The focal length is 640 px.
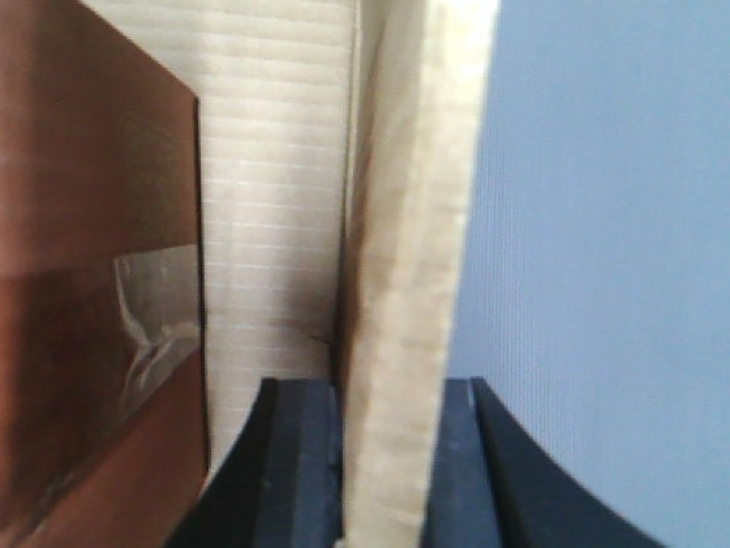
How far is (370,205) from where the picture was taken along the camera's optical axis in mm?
98

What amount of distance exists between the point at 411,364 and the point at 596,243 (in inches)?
11.93

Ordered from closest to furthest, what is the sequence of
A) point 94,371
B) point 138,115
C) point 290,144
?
point 94,371 < point 138,115 < point 290,144

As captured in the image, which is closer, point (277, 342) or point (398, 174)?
point (398, 174)

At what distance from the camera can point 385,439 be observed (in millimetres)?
71

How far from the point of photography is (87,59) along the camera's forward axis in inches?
4.56

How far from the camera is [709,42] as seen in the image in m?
0.362

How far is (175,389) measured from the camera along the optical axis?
18.0 centimetres

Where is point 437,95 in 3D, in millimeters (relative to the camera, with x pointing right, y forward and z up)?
(7, 64, 18)

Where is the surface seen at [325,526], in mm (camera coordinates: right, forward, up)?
(-4, 73, -28)

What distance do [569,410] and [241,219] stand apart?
0.224m

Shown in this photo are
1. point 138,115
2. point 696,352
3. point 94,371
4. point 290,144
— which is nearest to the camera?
point 94,371

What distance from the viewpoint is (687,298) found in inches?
13.55

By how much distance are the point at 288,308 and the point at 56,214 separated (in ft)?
0.470

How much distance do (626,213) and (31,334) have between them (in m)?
0.317

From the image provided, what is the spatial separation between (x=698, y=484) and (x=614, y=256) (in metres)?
0.132

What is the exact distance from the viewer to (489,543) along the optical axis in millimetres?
74

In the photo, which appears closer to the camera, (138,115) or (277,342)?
(138,115)

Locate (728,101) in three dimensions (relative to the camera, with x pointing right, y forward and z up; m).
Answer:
(0.199, 0.349, 0.095)

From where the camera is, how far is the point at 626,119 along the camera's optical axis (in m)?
0.353

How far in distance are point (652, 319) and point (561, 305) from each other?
4.9 cm

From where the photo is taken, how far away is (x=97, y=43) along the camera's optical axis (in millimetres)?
120

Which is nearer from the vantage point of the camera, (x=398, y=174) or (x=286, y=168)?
(x=398, y=174)
